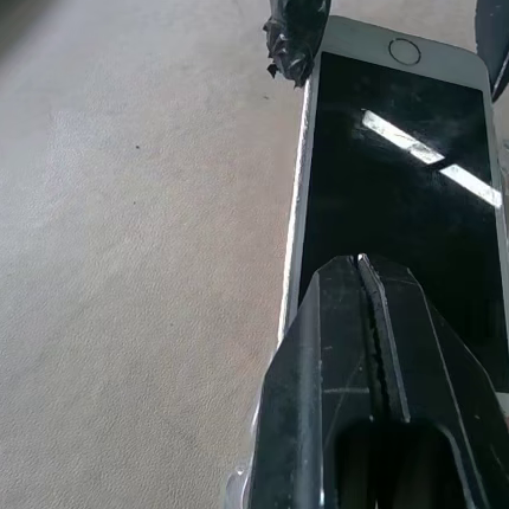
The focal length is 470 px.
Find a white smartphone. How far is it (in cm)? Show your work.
Location: (398, 182)
Edges: (290, 218), (506, 239)
Size in pixels = sqrt((506 - 290)**2 + (239 - 218)**2) = 217 px
True size ~ 5.4 cm
Distance from the camera = focal length * true size / size in pixels = 470 * 5.4 / 217 = 11.7 cm
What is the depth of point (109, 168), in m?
0.135
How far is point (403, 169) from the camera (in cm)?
12.0
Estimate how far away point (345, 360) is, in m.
0.061
